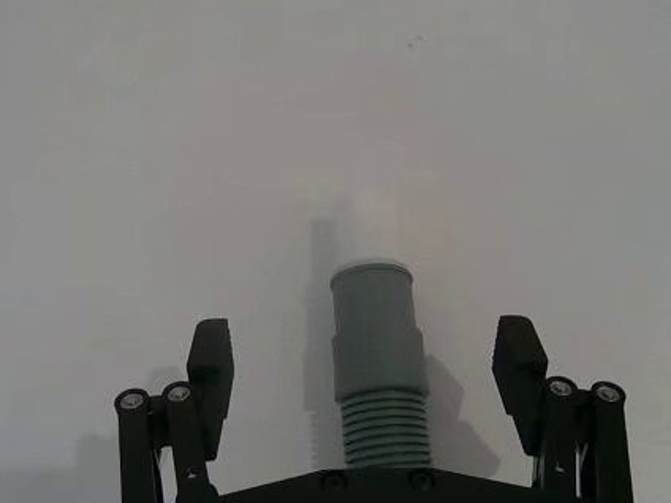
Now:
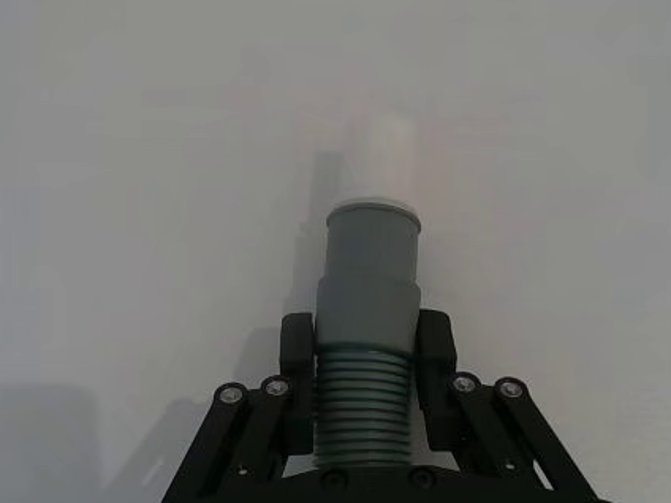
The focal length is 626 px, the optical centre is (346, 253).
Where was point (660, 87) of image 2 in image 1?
[579, 148]
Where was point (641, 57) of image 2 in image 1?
[561, 122]
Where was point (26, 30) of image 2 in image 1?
[20, 138]
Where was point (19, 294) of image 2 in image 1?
[22, 373]
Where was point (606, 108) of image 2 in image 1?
[532, 169]
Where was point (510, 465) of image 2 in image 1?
on the gripper
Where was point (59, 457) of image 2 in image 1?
out of view
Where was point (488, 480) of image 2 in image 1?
on the gripper
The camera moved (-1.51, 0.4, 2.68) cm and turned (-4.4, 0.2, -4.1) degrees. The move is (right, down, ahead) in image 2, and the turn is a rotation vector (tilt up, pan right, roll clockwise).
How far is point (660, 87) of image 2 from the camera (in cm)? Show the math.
Match in image 1: (579, 148)
Lens distortion: small
Corrected for the turn = (579, 148) rotated by (4.4, -0.2, 4.1) degrees = (589, 115)
Shift in x = 589 - 660 = -71 px
Pixels from centre = 589 - 346 = 243 px
Depth = (focal length · move right - pixels from centre · move ahead) / shift = (626 · (-1.51) - 243 · 2.68) / (-71) = (-945.26 - 651.24) / (-71) = -1596.5 / (-71) = 22.5 cm
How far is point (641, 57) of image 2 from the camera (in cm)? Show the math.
Match in image 1: (561, 122)
Lens distortion: small
Corrected for the turn = (561, 122) rotated by (4.4, -0.2, 4.1) degrees = (573, 87)
Shift in x = 573 - 641 = -68 px
Pixels from centre = 573 - 346 = 227 px
Depth = (focal length · move right - pixels from centre · move ahead) / shift = (626 · (-1.51) - 227 · 2.68) / (-68) = (-945.26 - 608.36) / (-68) = -1553.62 / (-68) = 22.8 cm
